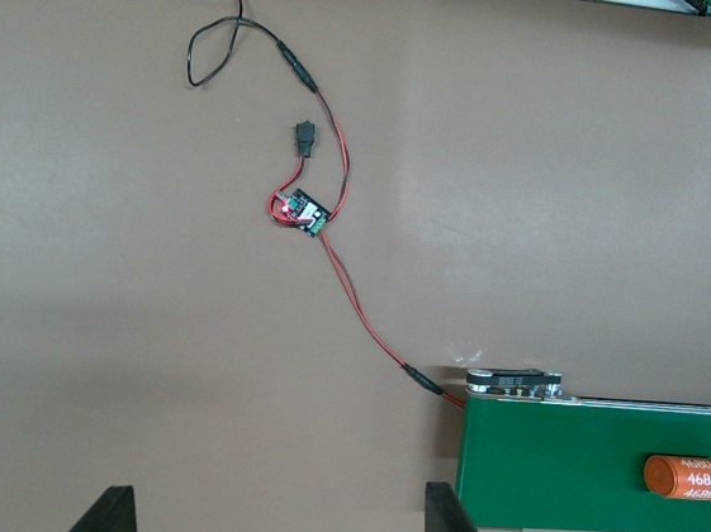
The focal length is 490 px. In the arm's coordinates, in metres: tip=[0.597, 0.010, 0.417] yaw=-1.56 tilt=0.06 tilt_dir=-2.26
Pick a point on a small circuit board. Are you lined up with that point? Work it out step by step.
Small circuit board: at (308, 212)
Spot straight below the gripper: (290, 317)
Gap right in the image ≈ 0.023 m
Gap up in the image ≈ 0.123 m
Image right, in the arm's axes = (cos(yaw), sin(yaw)) = (cos(-1.56), sin(-1.56)) = (0.011, -1.000)
Image up, in the arm's axes = (-sin(yaw), cos(yaw)) = (1.000, 0.011)
Move = gap right · image right + gap up · image up = 0.023 · (0.011, -1.000) + 0.123 · (1.000, 0.011) = (0.123, -0.022) m
New position = tip + move = (0.597, 0.010) + (0.123, -0.022) = (0.720, -0.012) m
Distance to move = √(0.123² + (-0.022)²) = 0.125 m
Lined up (within 0.02 m)? 0.125 ≥ 0.02, so no
